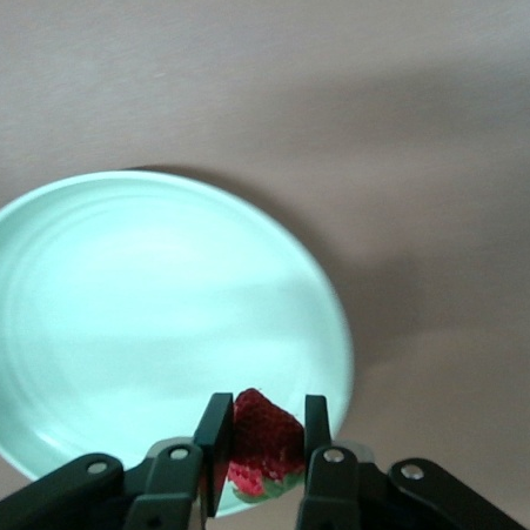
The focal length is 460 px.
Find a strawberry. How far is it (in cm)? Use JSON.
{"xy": [265, 443], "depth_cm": 14.4}
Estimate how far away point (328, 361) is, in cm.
23.2
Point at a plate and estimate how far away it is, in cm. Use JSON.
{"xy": [93, 320], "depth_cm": 23.7}
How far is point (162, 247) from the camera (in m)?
0.22
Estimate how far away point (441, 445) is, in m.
0.27
